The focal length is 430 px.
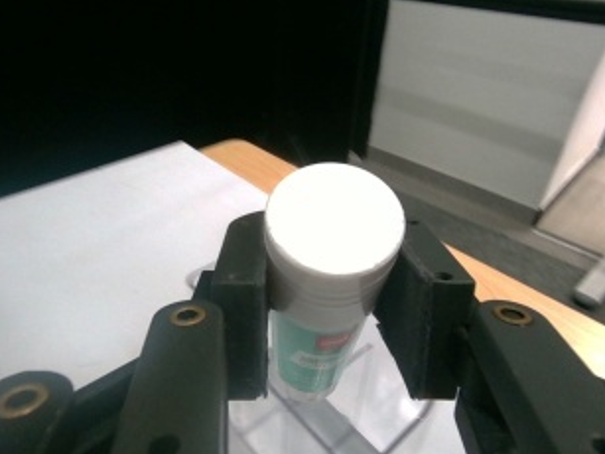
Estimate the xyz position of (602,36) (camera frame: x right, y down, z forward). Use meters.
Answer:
(0.780, -0.497, 1.138)

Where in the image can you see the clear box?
[332,421]

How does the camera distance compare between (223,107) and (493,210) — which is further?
(493,210)

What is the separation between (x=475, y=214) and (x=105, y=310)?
4.734 ft

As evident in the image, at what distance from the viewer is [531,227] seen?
4.910 ft

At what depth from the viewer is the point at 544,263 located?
1.349 metres

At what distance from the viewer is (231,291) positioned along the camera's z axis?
0.073 meters

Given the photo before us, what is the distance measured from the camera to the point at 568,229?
146.2cm

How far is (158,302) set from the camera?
13.70 inches

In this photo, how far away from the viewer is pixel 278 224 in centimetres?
8.2

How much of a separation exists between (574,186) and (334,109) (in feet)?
3.610

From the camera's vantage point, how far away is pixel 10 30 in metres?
0.713

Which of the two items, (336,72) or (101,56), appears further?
(336,72)

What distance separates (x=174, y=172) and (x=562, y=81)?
1.204m

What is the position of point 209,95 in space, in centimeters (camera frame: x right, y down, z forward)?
(-24.3, -34.3, 110.7)

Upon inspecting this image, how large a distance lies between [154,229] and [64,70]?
580 millimetres

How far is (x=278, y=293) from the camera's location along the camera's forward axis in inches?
3.52

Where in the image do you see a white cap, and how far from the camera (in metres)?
(334,218), 0.085 metres

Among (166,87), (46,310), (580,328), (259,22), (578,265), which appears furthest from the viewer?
(578,265)
